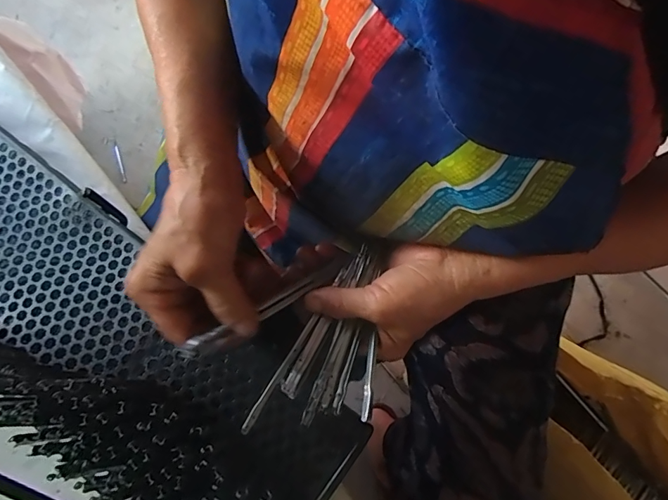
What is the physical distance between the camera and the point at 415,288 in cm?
28.1

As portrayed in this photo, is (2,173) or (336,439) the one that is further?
(2,173)

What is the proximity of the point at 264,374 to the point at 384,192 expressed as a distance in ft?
0.529

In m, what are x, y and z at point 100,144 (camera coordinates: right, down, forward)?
(-0.595, -0.269, 1.084)

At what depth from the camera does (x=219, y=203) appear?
0.865 ft

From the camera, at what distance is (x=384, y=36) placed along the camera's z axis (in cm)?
16.7

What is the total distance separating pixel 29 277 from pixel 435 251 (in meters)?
0.320

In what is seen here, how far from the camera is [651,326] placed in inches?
38.65

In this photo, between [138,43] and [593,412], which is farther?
[138,43]

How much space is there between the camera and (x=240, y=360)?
319mm

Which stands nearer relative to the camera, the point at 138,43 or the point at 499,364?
the point at 499,364

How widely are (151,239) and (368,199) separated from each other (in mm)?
140

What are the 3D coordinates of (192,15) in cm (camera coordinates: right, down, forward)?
(-9.4, -15.6, 28.3)

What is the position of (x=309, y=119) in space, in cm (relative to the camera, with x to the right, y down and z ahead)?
(-1.5, -8.2, 26.6)

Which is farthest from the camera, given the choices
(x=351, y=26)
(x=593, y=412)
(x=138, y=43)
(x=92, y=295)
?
(x=138, y=43)

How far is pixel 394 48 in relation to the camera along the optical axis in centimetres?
16.8

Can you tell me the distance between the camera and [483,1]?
4.97 inches

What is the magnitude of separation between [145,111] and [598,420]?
4.028 feet

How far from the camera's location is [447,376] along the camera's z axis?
1.394 feet

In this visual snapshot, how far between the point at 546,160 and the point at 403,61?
71mm

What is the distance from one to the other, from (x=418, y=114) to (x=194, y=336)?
0.186 meters

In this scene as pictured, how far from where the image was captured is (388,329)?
0.296 metres

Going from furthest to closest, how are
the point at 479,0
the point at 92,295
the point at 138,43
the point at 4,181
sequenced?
the point at 138,43, the point at 4,181, the point at 92,295, the point at 479,0
